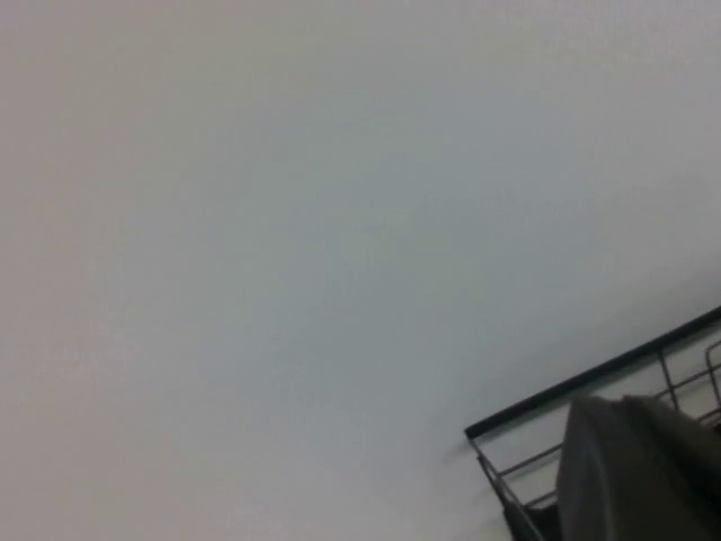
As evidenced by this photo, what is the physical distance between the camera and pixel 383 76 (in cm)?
43.9

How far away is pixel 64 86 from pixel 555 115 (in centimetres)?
31.4

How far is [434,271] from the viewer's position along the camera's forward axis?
46.4cm

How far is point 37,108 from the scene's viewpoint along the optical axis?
42.6cm

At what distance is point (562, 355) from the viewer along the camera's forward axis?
19.17 inches

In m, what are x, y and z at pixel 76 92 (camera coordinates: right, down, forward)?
(-0.174, -0.116, 0.427)

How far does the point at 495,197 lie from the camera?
18.07 inches

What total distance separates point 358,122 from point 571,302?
19.4 cm

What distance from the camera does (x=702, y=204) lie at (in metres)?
0.47

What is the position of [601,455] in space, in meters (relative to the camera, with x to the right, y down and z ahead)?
(0.032, 0.023, 0.090)

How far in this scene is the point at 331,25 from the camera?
431 mm

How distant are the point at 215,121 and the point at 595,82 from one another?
25.0 centimetres

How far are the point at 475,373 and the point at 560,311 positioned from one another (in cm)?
7.3

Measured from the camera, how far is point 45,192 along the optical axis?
1.429ft
